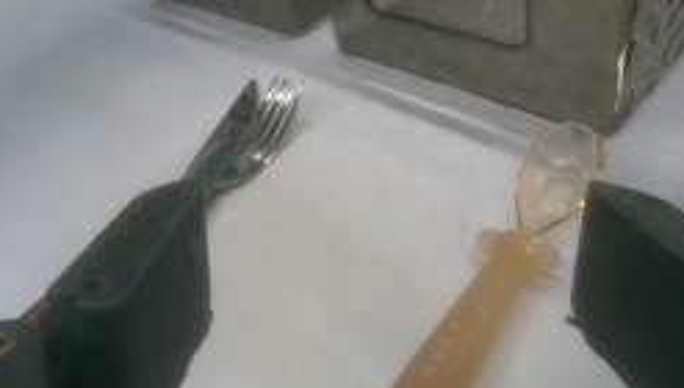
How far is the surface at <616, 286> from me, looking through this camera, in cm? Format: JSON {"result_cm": 9.0}
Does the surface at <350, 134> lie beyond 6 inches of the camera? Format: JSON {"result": true}
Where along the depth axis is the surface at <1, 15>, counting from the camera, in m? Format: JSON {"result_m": 0.455}
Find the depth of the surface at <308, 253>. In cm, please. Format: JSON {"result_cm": 22.3}
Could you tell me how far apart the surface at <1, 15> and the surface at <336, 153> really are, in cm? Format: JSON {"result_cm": 34.7}
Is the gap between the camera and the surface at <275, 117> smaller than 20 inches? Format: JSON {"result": true}
